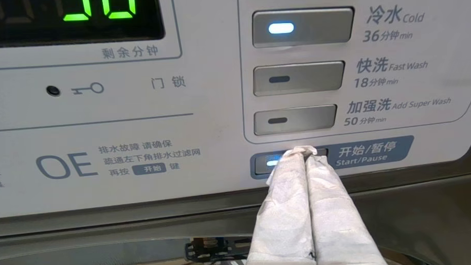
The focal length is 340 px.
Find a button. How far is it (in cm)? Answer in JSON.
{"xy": [301, 26], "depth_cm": 8.4}
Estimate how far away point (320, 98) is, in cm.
10.1
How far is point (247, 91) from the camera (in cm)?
9.6
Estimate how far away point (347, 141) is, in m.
0.12
